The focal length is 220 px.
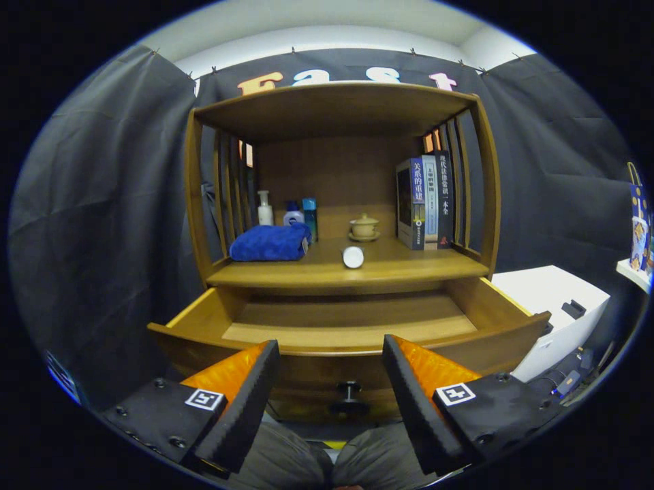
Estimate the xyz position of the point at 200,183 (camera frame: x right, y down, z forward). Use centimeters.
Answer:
(-24.7, -14.1, 37.2)

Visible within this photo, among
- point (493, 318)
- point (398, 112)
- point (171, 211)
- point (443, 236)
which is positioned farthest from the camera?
point (171, 211)

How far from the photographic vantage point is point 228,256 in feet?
1.620

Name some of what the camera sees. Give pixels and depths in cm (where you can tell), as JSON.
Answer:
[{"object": "countertop", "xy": [406, 267], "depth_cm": 40.5}, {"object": "folded blue cloth", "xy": [270, 243], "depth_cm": 48.7}, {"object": "saucer", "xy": [364, 239], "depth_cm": 63.1}, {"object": "white box", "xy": [552, 306]}]

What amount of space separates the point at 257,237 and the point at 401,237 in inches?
15.69

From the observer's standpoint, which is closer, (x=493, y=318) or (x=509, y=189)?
(x=493, y=318)

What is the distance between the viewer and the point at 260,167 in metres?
0.691

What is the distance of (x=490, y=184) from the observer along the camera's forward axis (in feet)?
1.023

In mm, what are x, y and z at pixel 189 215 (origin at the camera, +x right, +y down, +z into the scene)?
(-252, -65, 350)

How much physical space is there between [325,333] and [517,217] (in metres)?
0.985

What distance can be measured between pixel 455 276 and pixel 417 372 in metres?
0.319

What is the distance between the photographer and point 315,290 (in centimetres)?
54.6

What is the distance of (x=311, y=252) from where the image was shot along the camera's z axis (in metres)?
0.556

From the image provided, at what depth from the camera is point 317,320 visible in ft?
1.426

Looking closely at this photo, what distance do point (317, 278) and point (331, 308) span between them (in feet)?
0.465

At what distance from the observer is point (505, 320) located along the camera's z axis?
249 millimetres

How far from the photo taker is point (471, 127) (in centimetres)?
64.7

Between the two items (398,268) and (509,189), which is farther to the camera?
(509,189)
